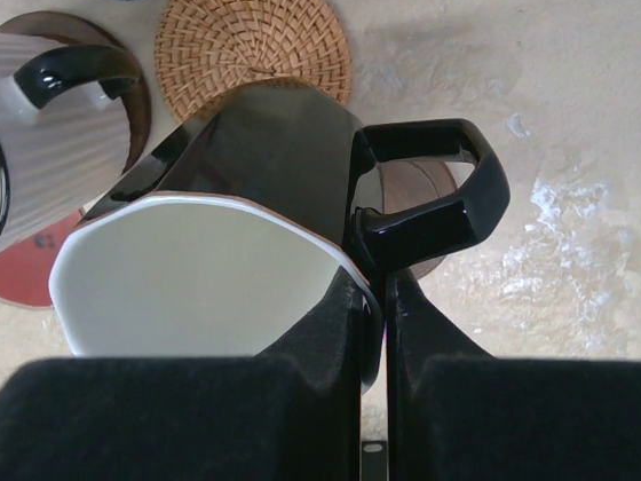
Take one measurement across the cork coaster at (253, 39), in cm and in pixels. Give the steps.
Actual size ≈ 9.5 cm
Edges: (154, 48), (342, 28)
Apparent size = √((342 - 154)² + (48 - 28)²) = 189 px
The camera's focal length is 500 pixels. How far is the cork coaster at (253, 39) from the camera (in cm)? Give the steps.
Distance = focal length · actual size / apparent size = 500 · 9.5 / 189 = 25.1 cm
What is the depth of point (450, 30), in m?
0.25
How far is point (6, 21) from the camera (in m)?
0.25
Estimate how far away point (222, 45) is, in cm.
24.4
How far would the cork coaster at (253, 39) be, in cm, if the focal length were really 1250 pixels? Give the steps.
Distance = focal length · actual size / apparent size = 1250 · 9.5 / 189 = 62.8 cm
